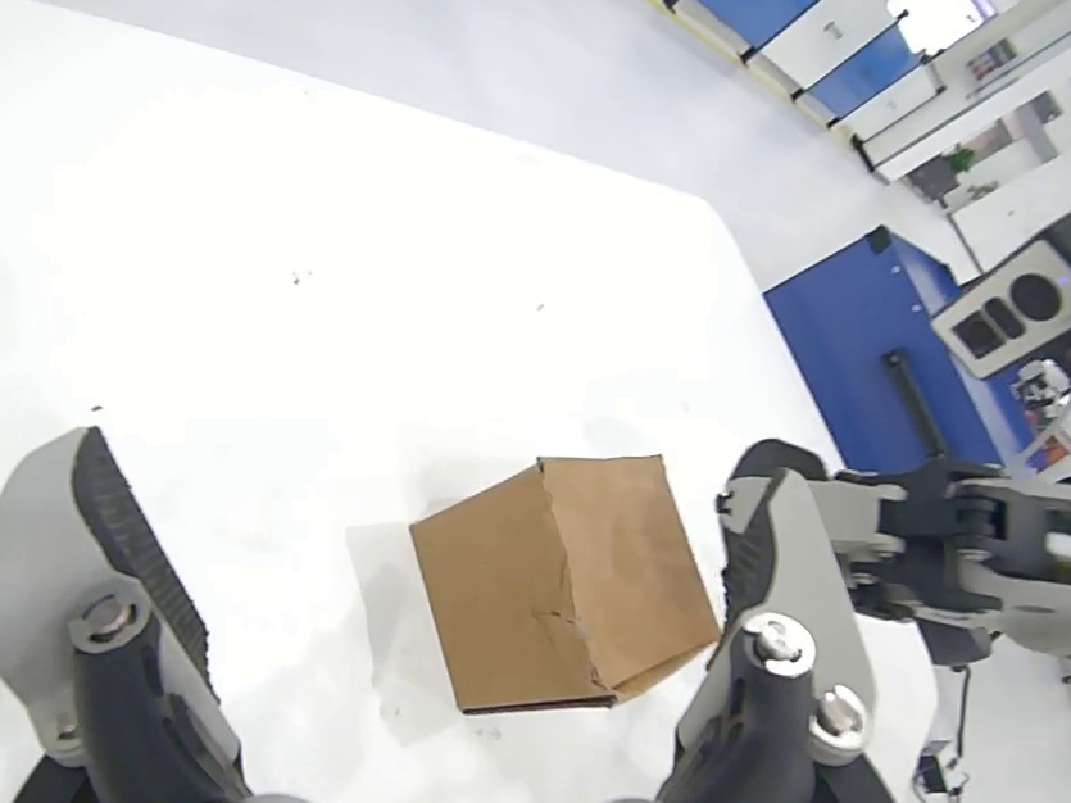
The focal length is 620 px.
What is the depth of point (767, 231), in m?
3.271
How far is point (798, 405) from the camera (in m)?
0.641
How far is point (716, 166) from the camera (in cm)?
316.9
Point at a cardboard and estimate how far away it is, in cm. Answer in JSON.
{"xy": [566, 591], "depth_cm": 21.1}
